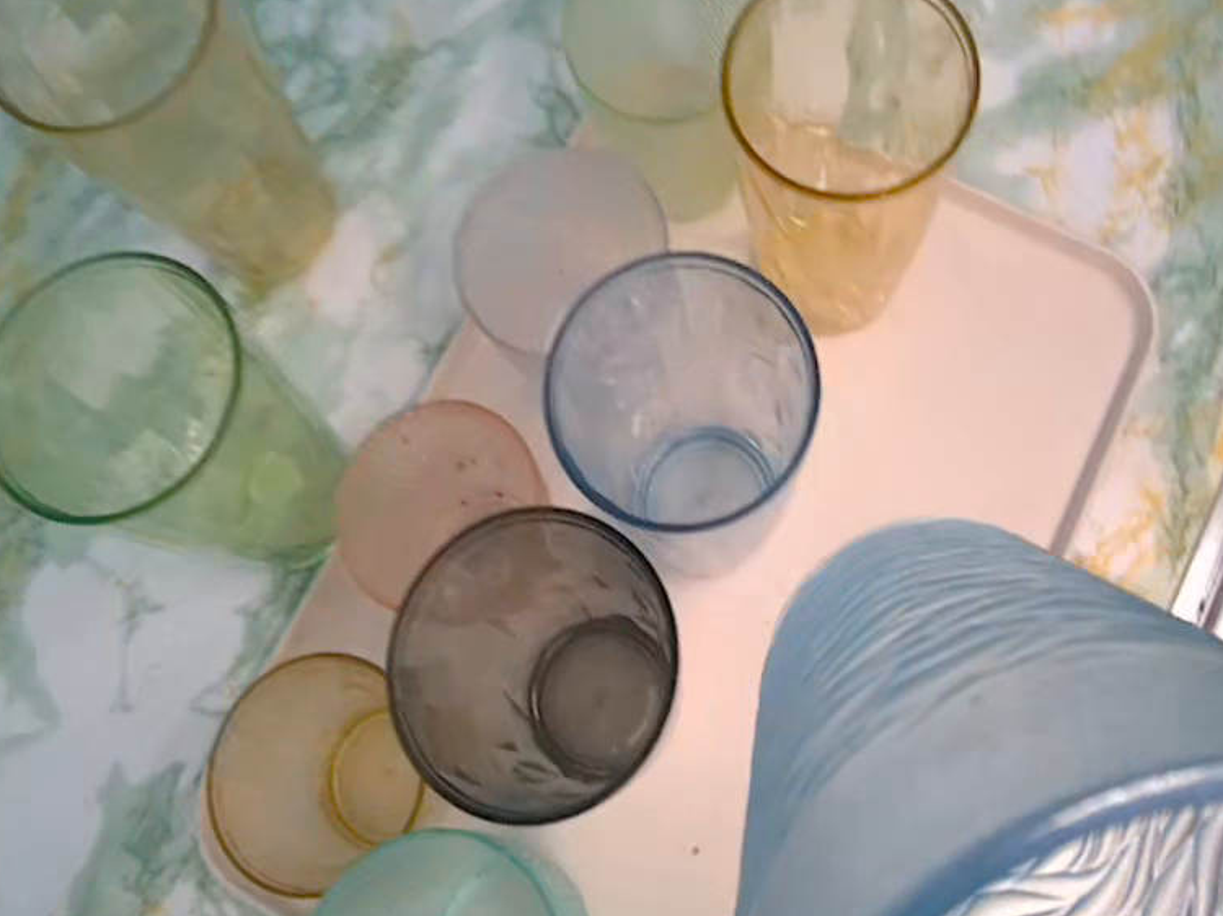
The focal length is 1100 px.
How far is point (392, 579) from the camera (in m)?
0.379
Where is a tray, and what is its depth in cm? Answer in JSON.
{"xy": [977, 396], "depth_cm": 46.7}
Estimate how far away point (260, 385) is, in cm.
34.9
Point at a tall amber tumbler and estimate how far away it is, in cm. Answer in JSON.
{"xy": [119, 57], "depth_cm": 41.2}
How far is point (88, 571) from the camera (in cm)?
46.8
